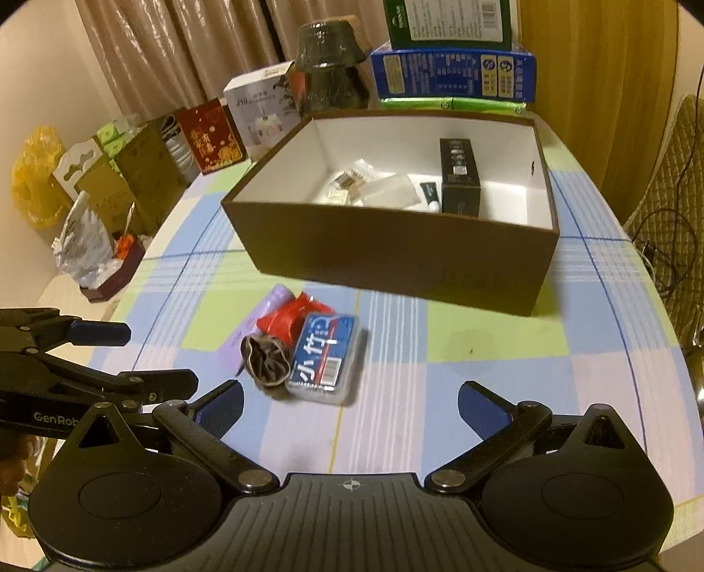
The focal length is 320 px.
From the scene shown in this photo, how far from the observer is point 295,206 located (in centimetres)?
29.8

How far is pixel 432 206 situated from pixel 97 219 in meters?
1.193

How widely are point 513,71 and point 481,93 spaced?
0.240ft

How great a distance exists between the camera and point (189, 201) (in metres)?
0.599

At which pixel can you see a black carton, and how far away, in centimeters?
(460, 175), 34.1 centimeters

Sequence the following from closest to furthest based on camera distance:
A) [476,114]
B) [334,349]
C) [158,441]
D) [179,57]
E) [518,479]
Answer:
[518,479], [158,441], [334,349], [476,114], [179,57]

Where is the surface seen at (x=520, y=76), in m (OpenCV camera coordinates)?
(0.275, -0.372, 0.386)

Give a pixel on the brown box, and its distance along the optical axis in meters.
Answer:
[396,260], 0.312 meters

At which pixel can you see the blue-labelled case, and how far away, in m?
(325, 357), 0.291 m

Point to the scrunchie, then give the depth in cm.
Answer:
(266, 359), 29.1 cm

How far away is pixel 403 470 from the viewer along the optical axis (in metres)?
0.243

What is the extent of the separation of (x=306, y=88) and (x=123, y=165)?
0.874 meters

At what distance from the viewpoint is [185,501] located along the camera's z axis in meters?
0.046

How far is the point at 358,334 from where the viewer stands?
0.336m

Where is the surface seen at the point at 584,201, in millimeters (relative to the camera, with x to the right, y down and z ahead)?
(357, -158, 392)

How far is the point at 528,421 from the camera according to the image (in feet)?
0.250

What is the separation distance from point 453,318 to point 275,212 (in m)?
0.210

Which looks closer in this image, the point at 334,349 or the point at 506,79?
the point at 334,349

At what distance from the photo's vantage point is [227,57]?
1.176 meters

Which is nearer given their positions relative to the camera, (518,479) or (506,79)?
(518,479)

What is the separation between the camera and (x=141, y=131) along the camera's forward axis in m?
1.027
